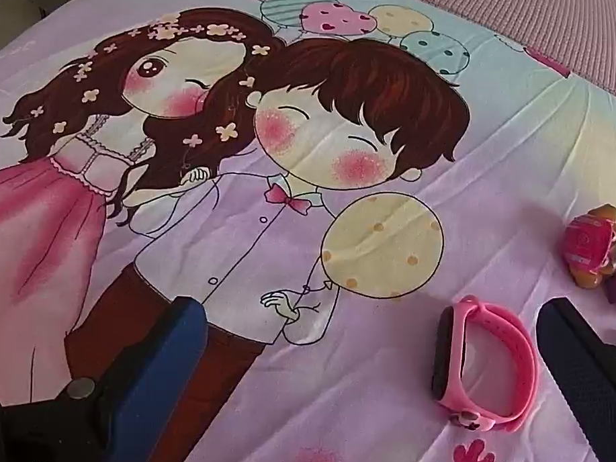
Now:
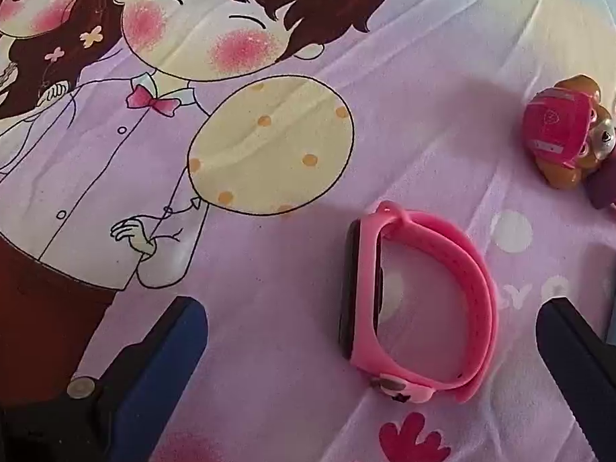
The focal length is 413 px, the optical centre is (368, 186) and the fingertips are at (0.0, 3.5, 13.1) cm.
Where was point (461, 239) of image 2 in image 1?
[517, 323]
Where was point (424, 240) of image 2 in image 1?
[492, 322]
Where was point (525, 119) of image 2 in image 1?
[565, 238]
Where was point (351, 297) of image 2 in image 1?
[445, 357]
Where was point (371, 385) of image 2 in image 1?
[450, 419]
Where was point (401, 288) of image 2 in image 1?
[474, 354]
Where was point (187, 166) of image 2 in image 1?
[320, 256]
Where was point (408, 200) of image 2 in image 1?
[481, 294]
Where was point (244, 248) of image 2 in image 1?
[366, 320]
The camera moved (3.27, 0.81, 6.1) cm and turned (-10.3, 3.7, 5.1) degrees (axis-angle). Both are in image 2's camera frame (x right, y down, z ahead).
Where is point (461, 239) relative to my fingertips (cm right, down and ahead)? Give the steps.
In image 1: (517, 323)
Lens distortion: too large to triangulate
Depth by eye ~ 13.5 cm
Right of the camera = (x - centre x) * depth / focal length = (461 - 368) * 13.5 / 413 = 3.0 cm
Down from the camera = (y - centre y) * depth / focal length = (239 - 186) * 13.5 / 413 = 1.7 cm
Offset = (right, down, depth) - fingertips = (3.0, 1.7, 13.5) - (0.0, 3.5, 13.1) = (3.0, -1.8, 0.4) cm
Between the fingers? maybe
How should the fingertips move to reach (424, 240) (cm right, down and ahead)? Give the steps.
In image 1: (492, 322)
Lens distortion: too large to triangulate
Depth by eye ~ 13.8 cm
Right of the camera = (x - centre x) * depth / focal length = (424 - 368) * 13.8 / 413 = 1.9 cm
Down from the camera = (y - centre y) * depth / focal length = (240 - 186) * 13.8 / 413 = 1.8 cm
Offset = (right, down, depth) - fingertips = (1.9, 1.8, 13.8) - (0.0, 3.5, 13.1) = (1.9, -1.7, 0.7) cm
Between the fingers? maybe
